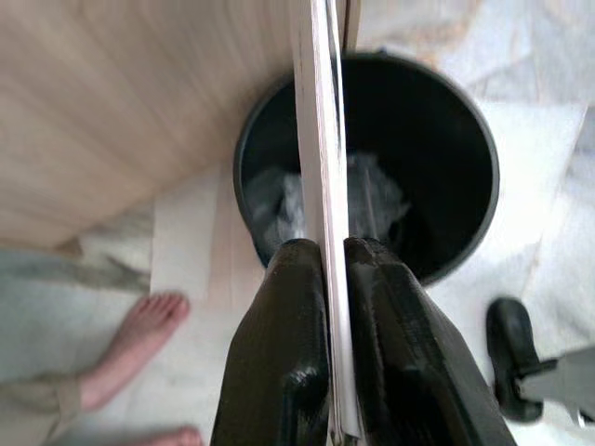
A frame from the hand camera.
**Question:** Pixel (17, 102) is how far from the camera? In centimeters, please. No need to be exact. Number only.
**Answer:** 33

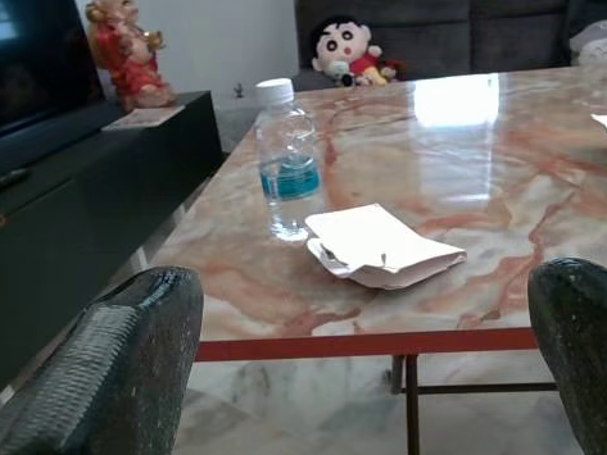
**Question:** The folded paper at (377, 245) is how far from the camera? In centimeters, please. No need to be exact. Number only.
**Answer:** 37

